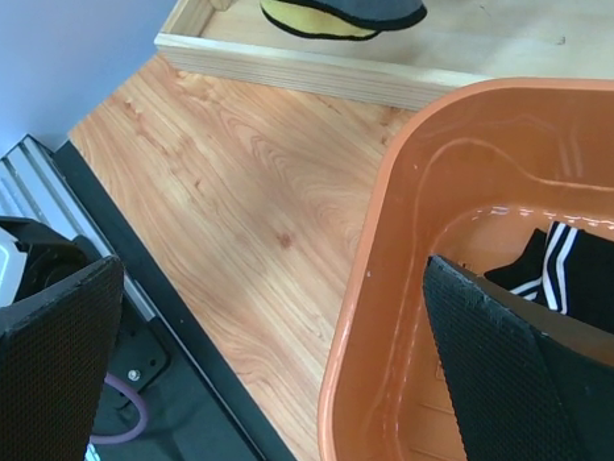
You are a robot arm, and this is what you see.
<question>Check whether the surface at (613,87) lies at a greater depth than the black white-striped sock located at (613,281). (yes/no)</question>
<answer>No</answer>
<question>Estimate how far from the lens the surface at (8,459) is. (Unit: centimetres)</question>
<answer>Approximately 8.5 centimetres.</answer>
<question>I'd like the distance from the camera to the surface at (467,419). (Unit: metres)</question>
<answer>Approximately 0.123 metres.</answer>
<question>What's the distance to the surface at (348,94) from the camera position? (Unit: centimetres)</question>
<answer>Looks like 53.6 centimetres.</answer>
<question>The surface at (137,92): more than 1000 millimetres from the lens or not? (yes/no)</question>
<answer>No</answer>
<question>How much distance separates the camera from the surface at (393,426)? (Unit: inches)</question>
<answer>It's 15.0 inches away.</answer>
